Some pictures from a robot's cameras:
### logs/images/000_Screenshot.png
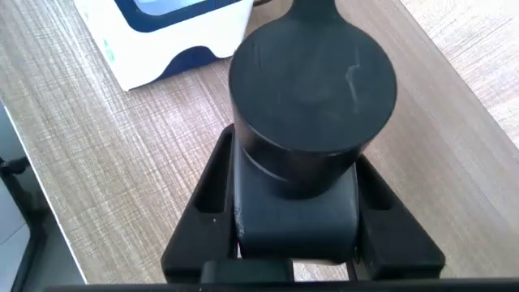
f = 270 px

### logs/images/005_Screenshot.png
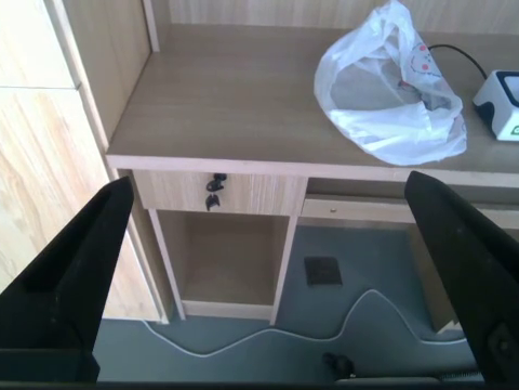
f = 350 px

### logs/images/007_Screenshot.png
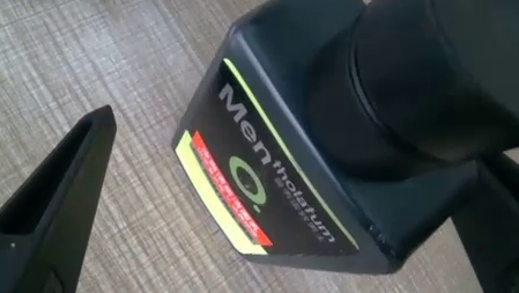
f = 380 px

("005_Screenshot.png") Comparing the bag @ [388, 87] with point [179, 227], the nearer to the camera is the bag @ [388, 87].
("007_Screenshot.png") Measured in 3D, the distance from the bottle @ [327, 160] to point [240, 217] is 6.0cm.
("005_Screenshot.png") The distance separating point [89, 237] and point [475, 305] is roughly 10.4cm.
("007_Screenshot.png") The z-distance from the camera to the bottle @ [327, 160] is 8.0cm.
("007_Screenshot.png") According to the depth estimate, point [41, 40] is 15.5cm from the camera.
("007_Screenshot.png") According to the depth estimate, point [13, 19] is 15.2cm from the camera.
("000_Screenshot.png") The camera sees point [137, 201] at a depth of 19.1cm.
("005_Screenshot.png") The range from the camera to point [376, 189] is 62.8cm.
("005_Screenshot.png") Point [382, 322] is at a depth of 105.5cm.
